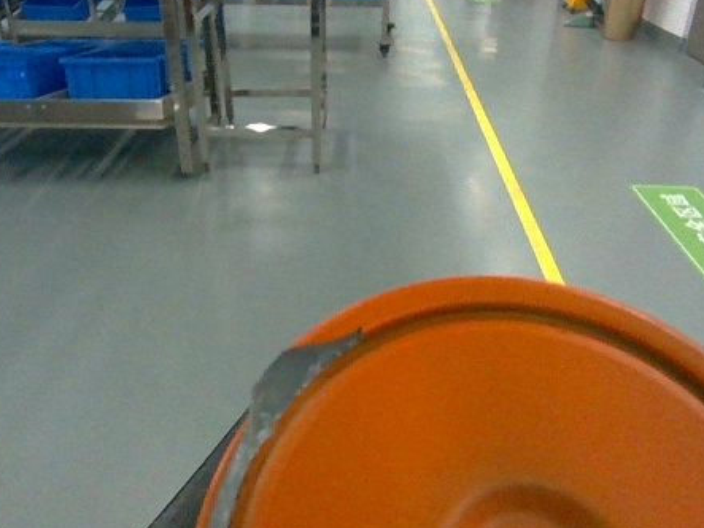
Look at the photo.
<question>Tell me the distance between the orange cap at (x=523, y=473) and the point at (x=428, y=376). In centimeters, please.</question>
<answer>I get 2.0 cm.</answer>
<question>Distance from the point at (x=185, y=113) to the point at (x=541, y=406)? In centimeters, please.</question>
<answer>Roughly 252.6 cm.</answer>
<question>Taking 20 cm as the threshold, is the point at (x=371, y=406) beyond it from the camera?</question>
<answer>No.</answer>
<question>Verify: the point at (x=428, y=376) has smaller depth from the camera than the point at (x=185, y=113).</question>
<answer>Yes.</answer>
